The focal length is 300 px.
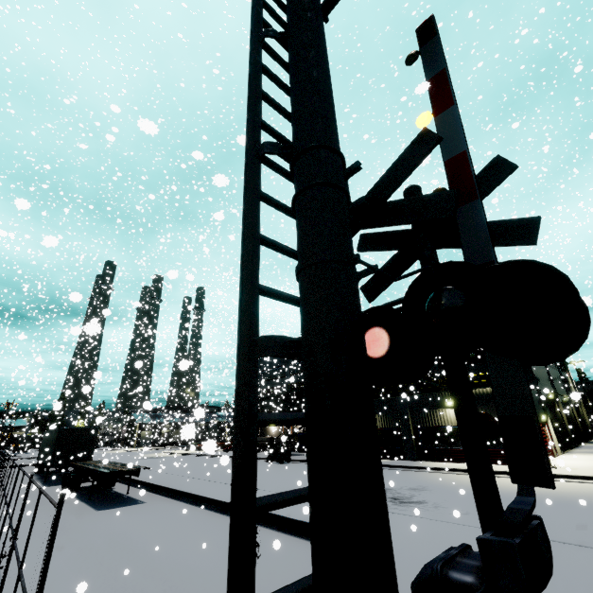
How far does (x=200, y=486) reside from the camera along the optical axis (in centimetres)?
1673

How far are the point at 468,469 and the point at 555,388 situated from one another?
39106mm

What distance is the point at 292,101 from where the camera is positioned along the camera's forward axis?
9.64 feet

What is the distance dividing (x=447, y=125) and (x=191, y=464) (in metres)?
36.1

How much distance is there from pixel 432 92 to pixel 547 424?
101 ft

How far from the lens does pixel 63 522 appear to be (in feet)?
39.6

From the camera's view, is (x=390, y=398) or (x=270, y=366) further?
(x=270, y=366)

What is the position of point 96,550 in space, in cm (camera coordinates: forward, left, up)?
(866, 567, -723)

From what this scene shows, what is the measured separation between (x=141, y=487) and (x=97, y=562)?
14749 millimetres

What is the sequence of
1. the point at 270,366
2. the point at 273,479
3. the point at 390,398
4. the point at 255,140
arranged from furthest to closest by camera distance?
the point at 270,366
the point at 390,398
the point at 273,479
the point at 255,140

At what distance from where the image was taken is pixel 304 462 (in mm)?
28330

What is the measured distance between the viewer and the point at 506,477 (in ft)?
55.4

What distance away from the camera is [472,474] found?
2.35 m

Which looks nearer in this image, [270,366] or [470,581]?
[470,581]

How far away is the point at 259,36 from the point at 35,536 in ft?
49.4

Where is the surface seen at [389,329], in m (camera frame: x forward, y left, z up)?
(2.85, -0.88, -0.31)

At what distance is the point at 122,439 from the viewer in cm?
7764

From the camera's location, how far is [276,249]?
8.72 feet

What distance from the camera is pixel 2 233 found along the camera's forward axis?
24.6ft

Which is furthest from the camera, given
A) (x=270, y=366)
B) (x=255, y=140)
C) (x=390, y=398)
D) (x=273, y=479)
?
(x=270, y=366)

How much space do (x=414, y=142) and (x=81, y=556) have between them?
12.1 meters

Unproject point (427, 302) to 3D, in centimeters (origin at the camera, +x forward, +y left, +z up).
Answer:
(230, -100, -4)

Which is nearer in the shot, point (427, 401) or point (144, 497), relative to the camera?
point (144, 497)
